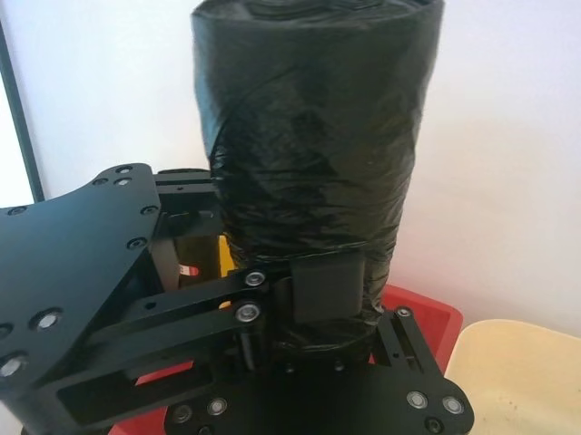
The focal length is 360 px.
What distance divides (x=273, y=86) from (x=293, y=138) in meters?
0.011

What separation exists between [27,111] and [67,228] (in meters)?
0.794

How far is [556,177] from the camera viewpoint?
10.48 inches

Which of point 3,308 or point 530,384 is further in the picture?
point 530,384

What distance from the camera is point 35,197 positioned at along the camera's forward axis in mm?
782

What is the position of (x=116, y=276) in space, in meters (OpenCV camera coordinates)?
(-0.038, 0.013, 0.077)

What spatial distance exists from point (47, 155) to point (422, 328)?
76.9 centimetres

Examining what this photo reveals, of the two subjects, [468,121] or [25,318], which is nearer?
[25,318]

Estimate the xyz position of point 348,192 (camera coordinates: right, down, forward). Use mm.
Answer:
(13, -6, 82)

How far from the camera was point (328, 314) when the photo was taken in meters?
0.100

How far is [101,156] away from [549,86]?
0.621m

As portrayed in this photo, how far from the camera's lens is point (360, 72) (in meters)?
0.065

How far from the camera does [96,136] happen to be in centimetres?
59.2

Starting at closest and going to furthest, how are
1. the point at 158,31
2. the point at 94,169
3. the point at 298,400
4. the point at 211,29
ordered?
the point at 211,29 → the point at 298,400 → the point at 158,31 → the point at 94,169

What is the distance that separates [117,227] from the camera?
0.093 meters

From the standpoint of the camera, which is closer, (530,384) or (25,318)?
(25,318)

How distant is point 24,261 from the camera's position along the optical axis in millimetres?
83

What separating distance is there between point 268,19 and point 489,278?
0.328 m

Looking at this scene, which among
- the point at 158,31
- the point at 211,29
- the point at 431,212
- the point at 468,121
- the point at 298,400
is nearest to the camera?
the point at 211,29

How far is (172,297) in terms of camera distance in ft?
0.267

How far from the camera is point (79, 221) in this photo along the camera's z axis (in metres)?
0.096

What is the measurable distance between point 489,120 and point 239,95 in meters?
0.272

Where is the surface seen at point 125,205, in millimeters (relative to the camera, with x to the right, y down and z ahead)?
(-48, -3, 103)
